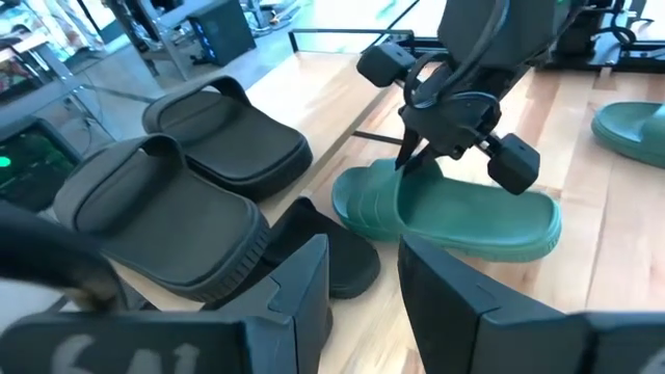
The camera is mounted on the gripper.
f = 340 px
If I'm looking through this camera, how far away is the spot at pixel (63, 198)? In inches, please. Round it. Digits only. 11
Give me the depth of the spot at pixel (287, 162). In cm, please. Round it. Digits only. 28
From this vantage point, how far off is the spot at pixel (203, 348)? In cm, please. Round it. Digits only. 3
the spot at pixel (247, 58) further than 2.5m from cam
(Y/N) Y
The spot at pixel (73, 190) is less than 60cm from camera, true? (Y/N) Y
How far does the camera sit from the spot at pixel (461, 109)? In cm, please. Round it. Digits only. 25
